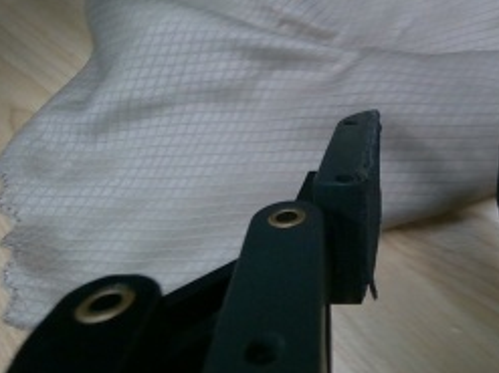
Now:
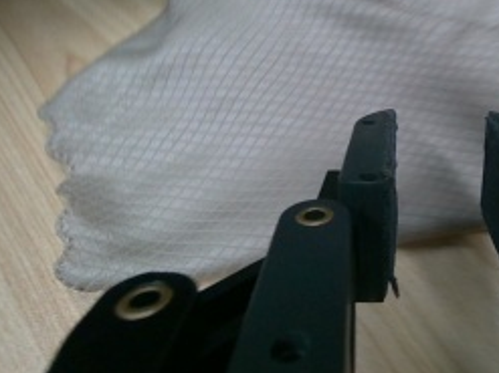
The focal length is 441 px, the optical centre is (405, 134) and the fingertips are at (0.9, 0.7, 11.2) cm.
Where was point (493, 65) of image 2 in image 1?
[407, 71]
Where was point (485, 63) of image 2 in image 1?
[400, 70]
